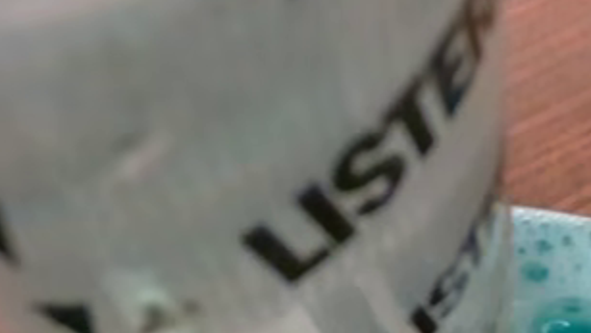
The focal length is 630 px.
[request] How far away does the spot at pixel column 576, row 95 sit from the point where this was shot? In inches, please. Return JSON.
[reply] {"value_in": 9.8}
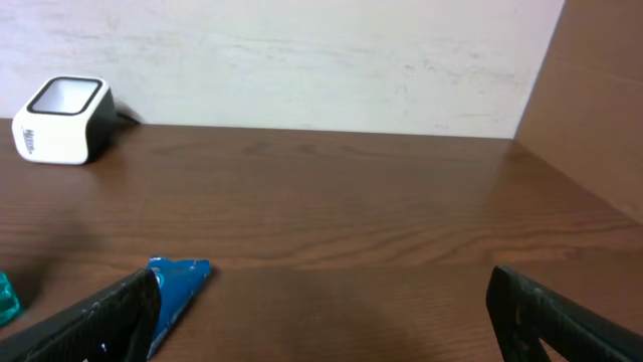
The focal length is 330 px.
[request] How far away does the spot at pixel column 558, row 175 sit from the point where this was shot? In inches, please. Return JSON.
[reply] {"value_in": 22.3}
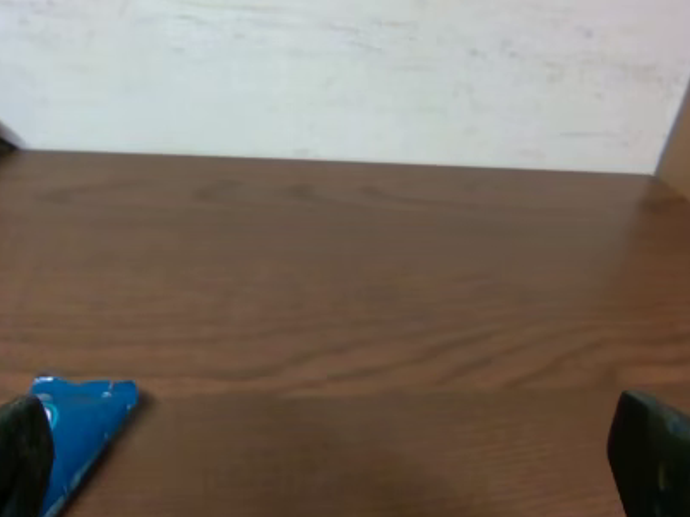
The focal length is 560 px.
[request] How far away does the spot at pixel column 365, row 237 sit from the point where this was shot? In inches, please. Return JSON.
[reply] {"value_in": 19.2}
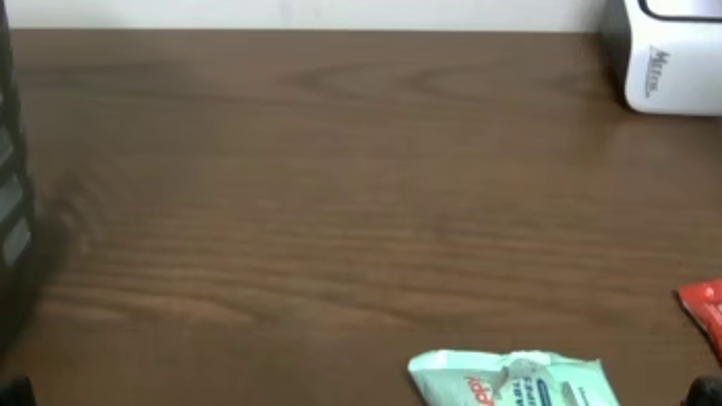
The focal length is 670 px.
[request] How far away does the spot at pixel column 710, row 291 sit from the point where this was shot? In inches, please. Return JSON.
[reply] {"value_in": 12.9}
